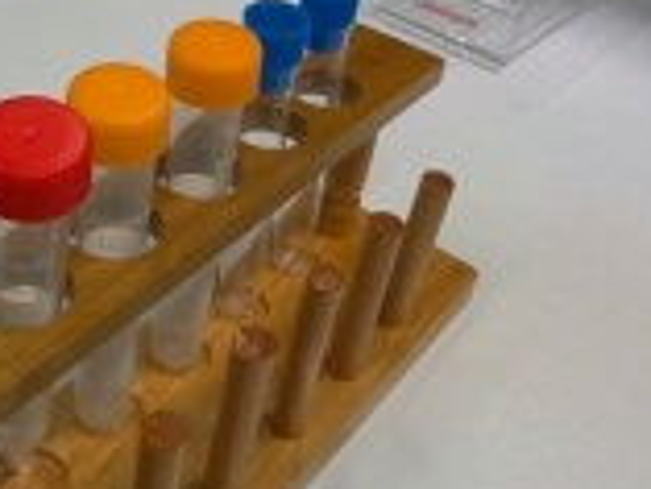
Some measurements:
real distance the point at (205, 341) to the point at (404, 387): 6.7 centimeters
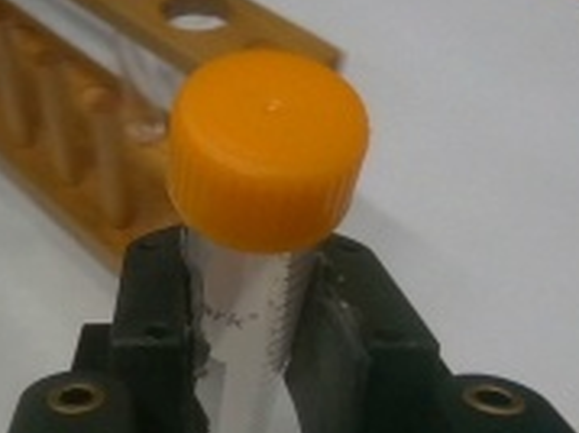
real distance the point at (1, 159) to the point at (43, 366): 9.3 centimeters
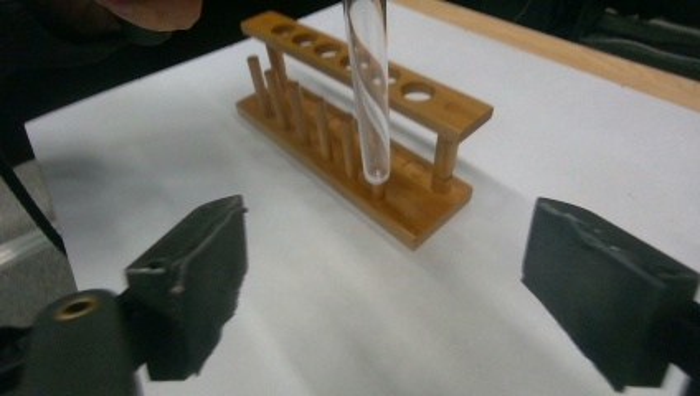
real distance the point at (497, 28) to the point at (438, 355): 48.6 centimeters
